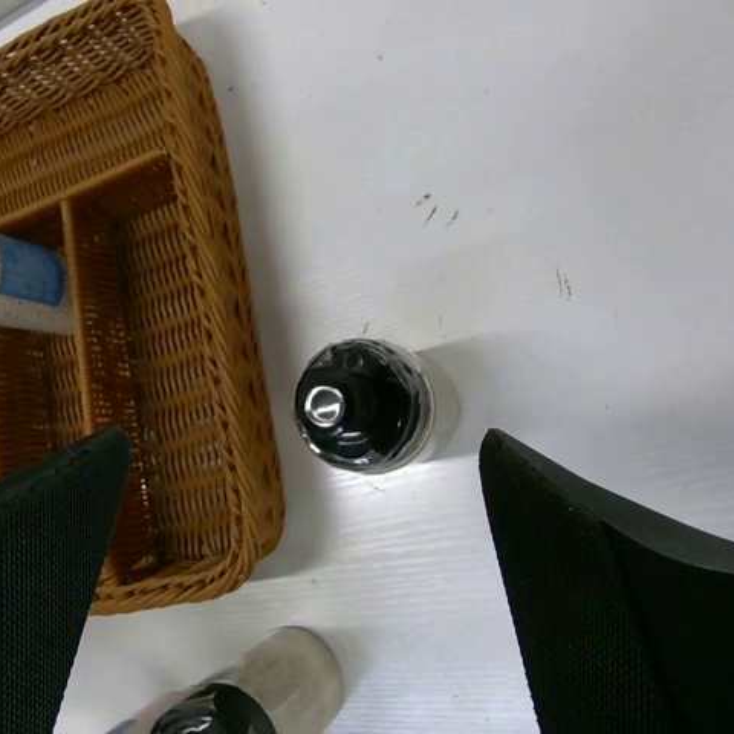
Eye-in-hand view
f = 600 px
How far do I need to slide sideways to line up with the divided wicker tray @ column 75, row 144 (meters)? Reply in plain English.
Probably 0.193 m left.
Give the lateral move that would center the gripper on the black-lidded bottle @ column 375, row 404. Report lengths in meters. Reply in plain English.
It comes to 0.026 m right.
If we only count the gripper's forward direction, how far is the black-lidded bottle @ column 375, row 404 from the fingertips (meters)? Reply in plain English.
0.066 m or so.
